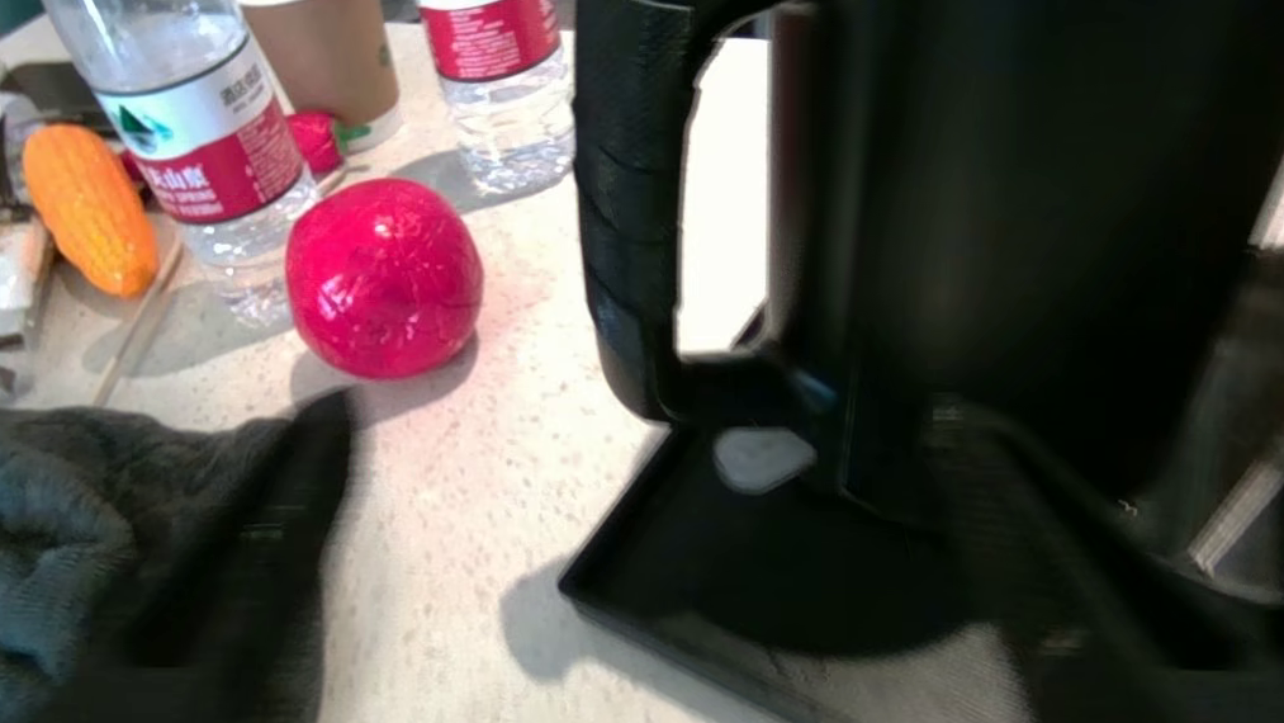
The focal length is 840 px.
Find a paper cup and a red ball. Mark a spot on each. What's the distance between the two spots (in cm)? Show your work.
Paper cup: at (325, 57), depth ≈ 46.9 cm
Red ball: at (383, 274), depth ≈ 31.7 cm
Offset in the image plane ≈ 17.3 cm
Depth offset = 46.9 − 31.7 = 15.2 cm
Total distance = √(offset in the image plane² + depth offset²) = √(17.3² + 15.2²) = 23.0 cm
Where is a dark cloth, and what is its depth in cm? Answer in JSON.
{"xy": [22, 565], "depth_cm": 29.6}
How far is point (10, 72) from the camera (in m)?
0.664
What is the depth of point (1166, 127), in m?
0.176
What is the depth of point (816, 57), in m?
0.190
